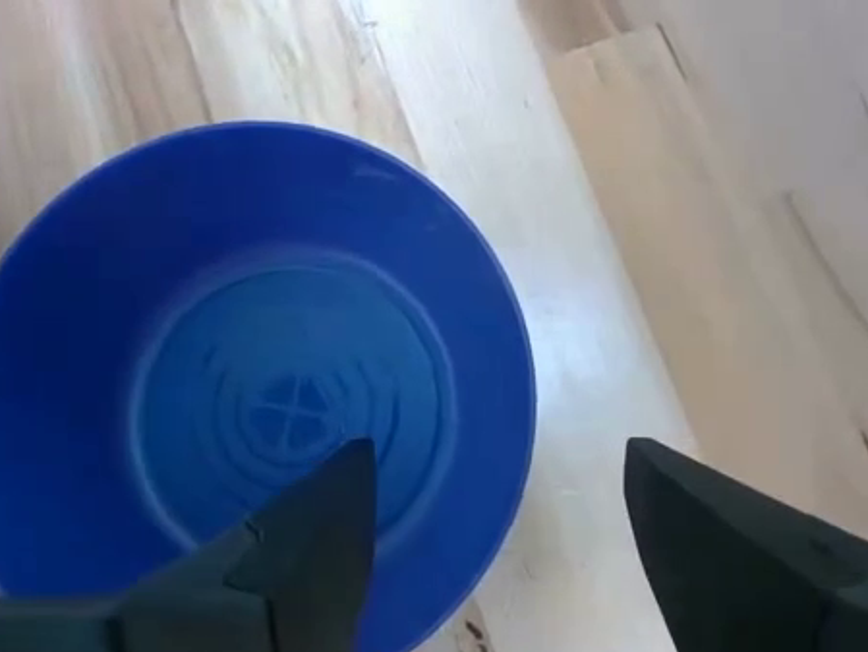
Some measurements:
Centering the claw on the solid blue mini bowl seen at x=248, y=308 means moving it 64 mm to the left and 6 mm up.
